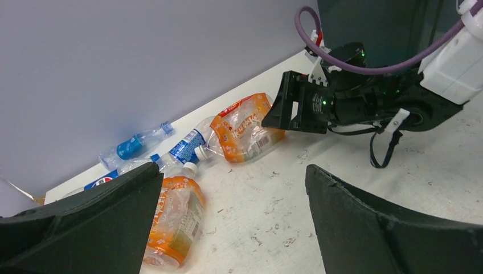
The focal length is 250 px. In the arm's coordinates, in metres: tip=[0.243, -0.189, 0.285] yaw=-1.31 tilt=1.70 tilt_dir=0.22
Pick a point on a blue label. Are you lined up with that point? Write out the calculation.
Blue label: pixel (181, 151)
Spot straight below the gripper: below the image
Error right in the image ≈ -0.189 m
Error up in the image ≈ 0.268 m
Image right, in the arm's axes = (cos(yaw), sin(yaw)) = (cos(-1.31), sin(-1.31)) = (0.258, -0.966)
Image up, in the arm's axes = (-sin(yaw), cos(yaw)) = (0.966, 0.258)
Move = error right × image right + error up × image up = -0.189 × (0.258, -0.966) + 0.268 × (0.966, 0.258) = (0.210, 0.252) m
Goal = tip + move = (0.243, -0.189) + (0.210, 0.252) = (0.453, 0.063) m
Length of the move = √(0.210² + 0.252²) = 0.328 m
Lined up (within 0.02 m)? 0.328 ≥ 0.02, so no
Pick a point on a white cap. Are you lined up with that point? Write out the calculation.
White cap: pixel (200, 152)
Spot straight below the gripper: below the image
Error right in the image ≈ -0.156 m
Error up in the image ≈ 0.273 m
Image right, in the arm's axes = (cos(yaw), sin(yaw)) = (cos(-1.31), sin(-1.31)) = (0.258, -0.966)
Image up, in the arm's axes = (-sin(yaw), cos(yaw)) = (0.966, 0.258)
Move = error right × image right + error up × image up = -0.156 × (0.258, -0.966) + 0.273 × (0.966, 0.258) = (0.223, 0.221) m
Goal = tip + move = (0.243, -0.189) + (0.223, 0.221) = (0.466, 0.032) m
Length of the move = √(0.223² + 0.221²) = 0.314 m
Lined up (within 0.02 m)? 0.314 ≥ 0.02, so no
